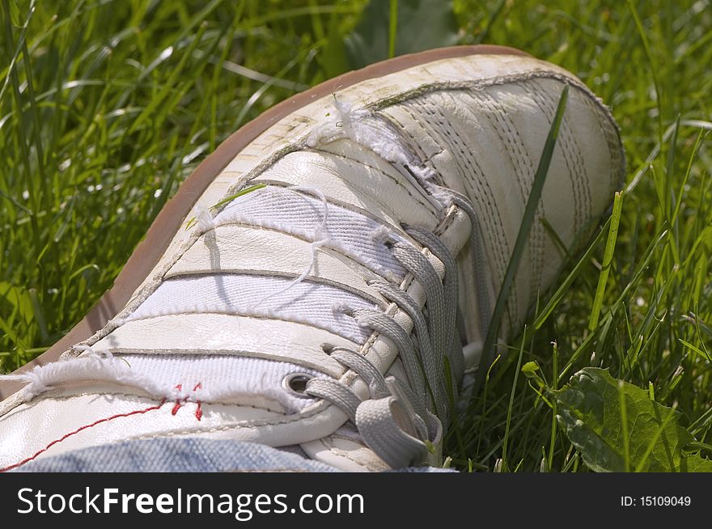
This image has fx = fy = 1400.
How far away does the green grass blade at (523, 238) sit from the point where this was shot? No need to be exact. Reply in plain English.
It's 48 centimetres away.

